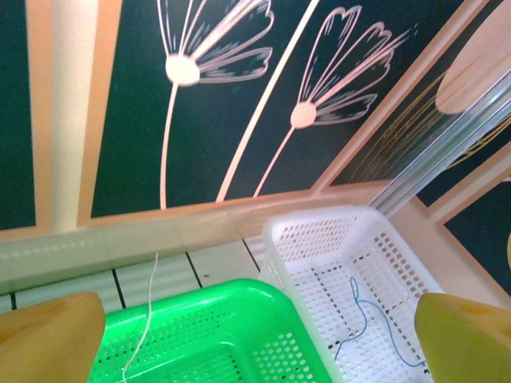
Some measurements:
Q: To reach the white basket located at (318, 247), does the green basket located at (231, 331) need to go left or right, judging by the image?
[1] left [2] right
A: 2
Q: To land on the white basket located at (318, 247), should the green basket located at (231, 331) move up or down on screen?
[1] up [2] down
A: 1
